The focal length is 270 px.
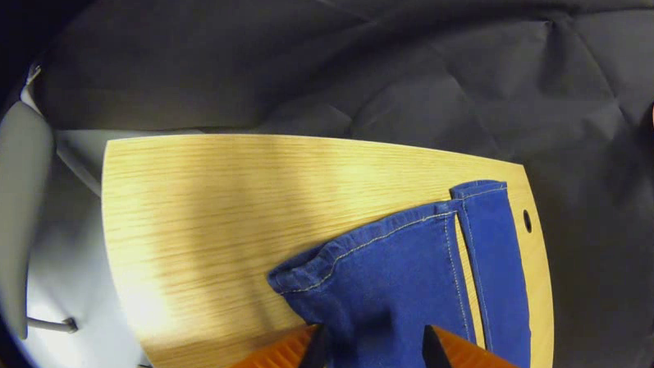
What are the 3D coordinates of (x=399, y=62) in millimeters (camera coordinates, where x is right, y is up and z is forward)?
(193, 422, 690)

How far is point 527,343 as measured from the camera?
0.286 metres

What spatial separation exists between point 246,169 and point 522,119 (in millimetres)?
777

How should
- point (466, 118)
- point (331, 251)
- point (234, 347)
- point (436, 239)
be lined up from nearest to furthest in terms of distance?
point (234, 347) < point (331, 251) < point (436, 239) < point (466, 118)

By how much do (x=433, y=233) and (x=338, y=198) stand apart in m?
0.110

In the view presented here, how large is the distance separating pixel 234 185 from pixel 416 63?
0.735m

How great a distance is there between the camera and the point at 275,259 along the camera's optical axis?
0.149 m

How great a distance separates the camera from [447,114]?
0.734m

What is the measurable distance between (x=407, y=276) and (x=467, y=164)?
231 mm

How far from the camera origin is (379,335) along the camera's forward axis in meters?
0.156

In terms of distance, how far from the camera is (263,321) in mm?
129

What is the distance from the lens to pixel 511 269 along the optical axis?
314 mm

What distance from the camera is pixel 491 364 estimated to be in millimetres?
69

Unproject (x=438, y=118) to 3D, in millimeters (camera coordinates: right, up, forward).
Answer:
(339, 244, 753)

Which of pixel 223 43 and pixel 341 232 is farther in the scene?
pixel 223 43

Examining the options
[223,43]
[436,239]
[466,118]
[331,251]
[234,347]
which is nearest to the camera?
[234,347]

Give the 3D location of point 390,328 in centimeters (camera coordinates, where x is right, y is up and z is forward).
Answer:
(4.3, -12.1, 16.3)

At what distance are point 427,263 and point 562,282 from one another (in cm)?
71.2

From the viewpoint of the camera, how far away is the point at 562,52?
0.416 meters

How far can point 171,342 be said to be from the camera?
9.6 centimetres

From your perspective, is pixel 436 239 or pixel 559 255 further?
pixel 559 255

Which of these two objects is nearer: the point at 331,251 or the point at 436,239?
the point at 331,251

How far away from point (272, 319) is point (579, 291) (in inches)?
33.85
